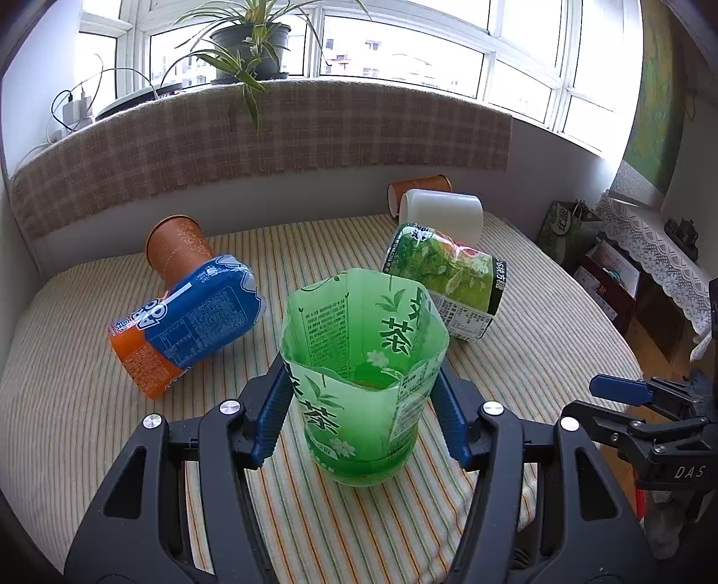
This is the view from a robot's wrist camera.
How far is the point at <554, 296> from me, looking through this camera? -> The photo places the point at <554, 296> at a depth of 30.6 centimetres.
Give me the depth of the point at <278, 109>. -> From where the picture was taken, the point at <278, 109> is about 29.4 centimetres away.
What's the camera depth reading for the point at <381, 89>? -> In camera coordinates, the point at <381, 89> has a depth of 32.2 centimetres.
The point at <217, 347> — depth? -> The distance between the lens and the point at <217, 347> is 18.5 centimetres.
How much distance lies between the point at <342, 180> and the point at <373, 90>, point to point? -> The point at <342, 180> and the point at <373, 90> are 14.6 centimetres apart.
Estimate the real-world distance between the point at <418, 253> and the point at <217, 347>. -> The point at <217, 347> lies at a distance from the point at <418, 253> of about 16.8 centimetres.
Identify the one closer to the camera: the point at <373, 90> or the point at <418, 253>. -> Between the point at <373, 90> and the point at <418, 253>, the one closer to the camera is the point at <418, 253>.
